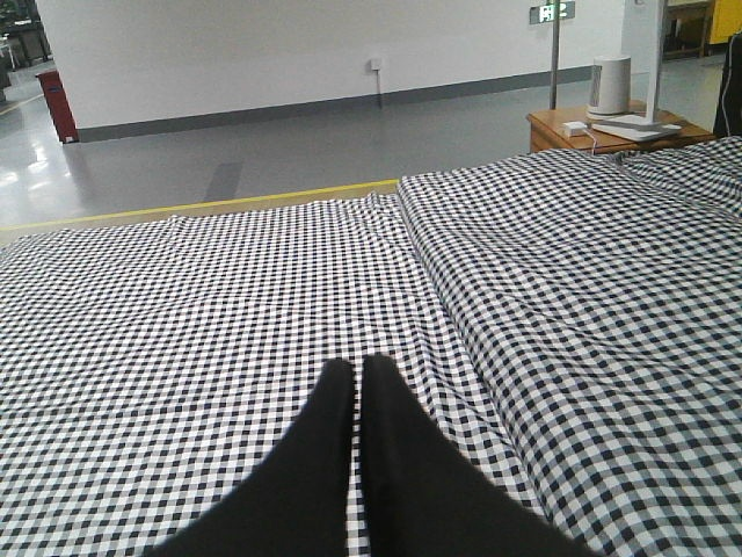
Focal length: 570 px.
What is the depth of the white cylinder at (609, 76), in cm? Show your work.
Physical size ≈ 18.3 cm
Edges: (609, 56), (609, 115)
Size in the image = 115 - 56 = 59 px
Depth = focal length · physical size / size in the image = 570 · 18.3 / 59 = 176.8 cm
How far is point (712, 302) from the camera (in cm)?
74.8
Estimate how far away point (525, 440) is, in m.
0.639
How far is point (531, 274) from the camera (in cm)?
90.4
